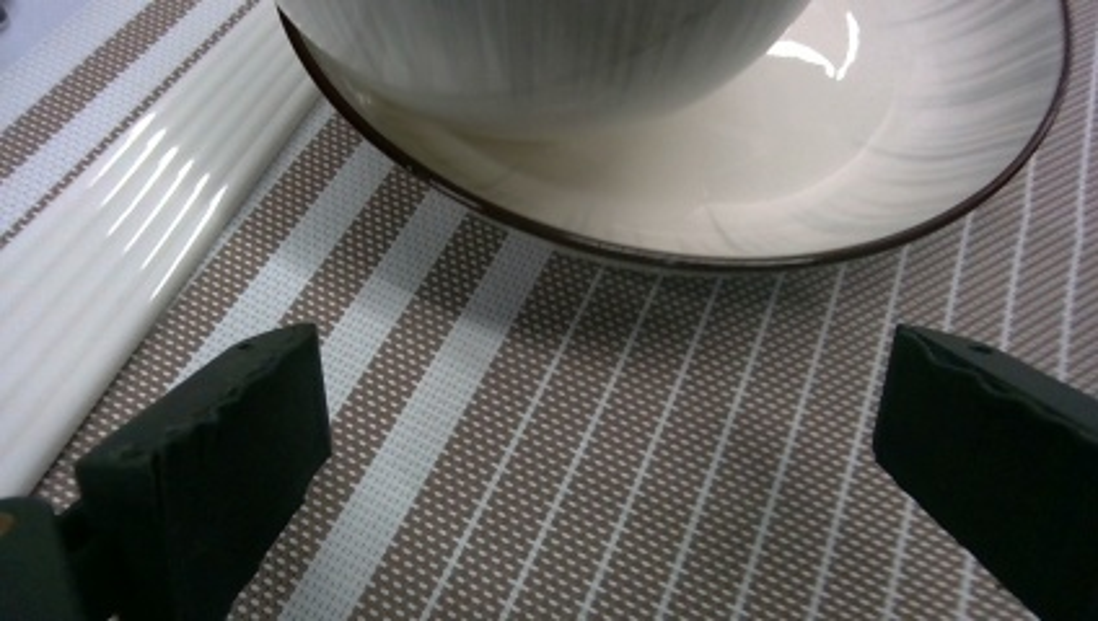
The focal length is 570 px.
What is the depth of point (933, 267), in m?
0.134
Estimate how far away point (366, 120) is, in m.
0.103
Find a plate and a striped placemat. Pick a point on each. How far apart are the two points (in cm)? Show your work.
Plate: at (881, 122), depth ≈ 13.9 cm
Striped placemat: at (599, 461), depth ≈ 11.3 cm
Offset across the image ≈ 10.6 cm
Depth offset = 13.9 − 11.3 = 2.6 cm
Straight-line distance = √(offset across the image² + depth offset²) = √(10.6² + 2.6²) = 10.9 cm
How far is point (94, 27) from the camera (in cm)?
15.3
